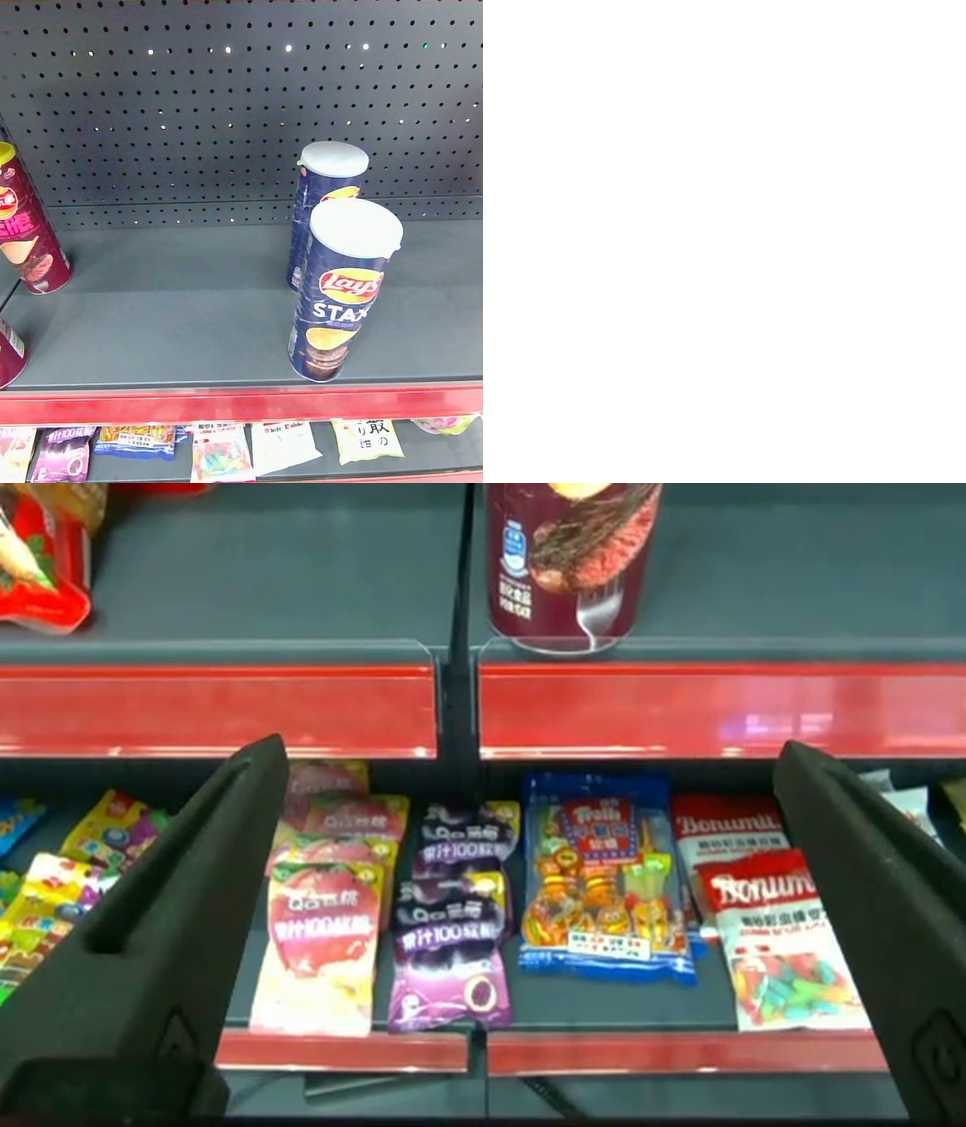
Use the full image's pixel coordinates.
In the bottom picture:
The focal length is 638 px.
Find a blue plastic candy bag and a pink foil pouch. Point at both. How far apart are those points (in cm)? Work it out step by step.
Blue plastic candy bag: pixel (600, 875), depth ≈ 61.6 cm
Pink foil pouch: pixel (311, 953), depth ≈ 57.2 cm
Gap across the image ≈ 27.6 cm
Depth gap = 61.6 − 57.2 = 4.4 cm
Distance = √(gap across the image² + depth gap²) = √(27.6² + 4.4²) = 27.9 cm
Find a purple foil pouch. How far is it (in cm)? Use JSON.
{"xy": [445, 943], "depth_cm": 58.5}
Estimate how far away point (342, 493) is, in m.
0.351
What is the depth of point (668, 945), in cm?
57.9
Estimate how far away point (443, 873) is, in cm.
63.0
